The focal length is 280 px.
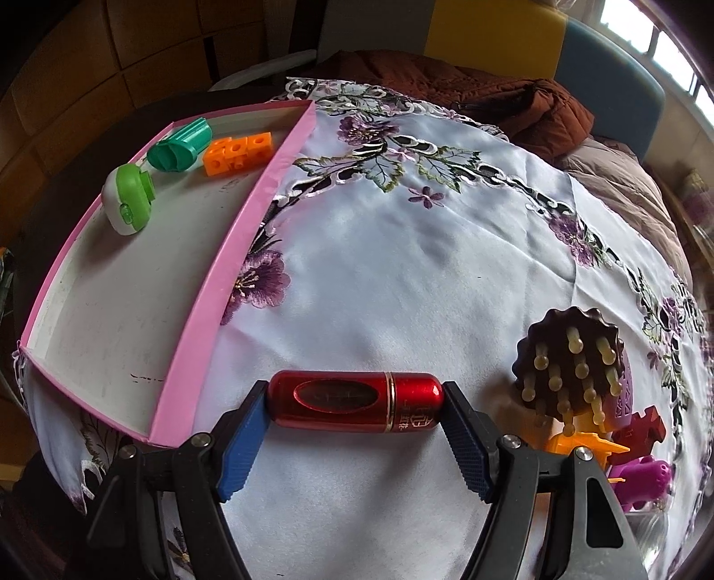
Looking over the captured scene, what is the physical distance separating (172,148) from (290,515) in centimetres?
28.8

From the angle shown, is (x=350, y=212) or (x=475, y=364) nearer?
(x=475, y=364)

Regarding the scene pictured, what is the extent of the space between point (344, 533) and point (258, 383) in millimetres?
78

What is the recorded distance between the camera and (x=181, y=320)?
0.430 ft

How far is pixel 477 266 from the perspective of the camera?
0.16 metres

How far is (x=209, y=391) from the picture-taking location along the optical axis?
117mm

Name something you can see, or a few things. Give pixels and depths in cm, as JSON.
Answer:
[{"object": "pink-walled box", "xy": [250, 232], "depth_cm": 14.8}, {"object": "red metallic capsule", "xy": [354, 403], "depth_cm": 10.1}]

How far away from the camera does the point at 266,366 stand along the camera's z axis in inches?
4.89

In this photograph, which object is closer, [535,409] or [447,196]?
[535,409]

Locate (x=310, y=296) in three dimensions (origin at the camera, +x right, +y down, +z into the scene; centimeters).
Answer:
(-2.4, -0.9, 14.4)

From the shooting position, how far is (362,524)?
3.71 inches

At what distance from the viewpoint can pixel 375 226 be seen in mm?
168

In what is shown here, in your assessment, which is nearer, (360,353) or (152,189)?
(360,353)

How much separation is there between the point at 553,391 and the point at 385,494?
92mm

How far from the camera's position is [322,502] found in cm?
9.8

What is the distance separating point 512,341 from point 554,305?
5.4 cm

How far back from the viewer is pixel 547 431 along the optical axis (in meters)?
0.11

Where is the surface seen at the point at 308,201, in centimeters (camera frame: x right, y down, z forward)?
(-3.2, -7.5, 17.5)
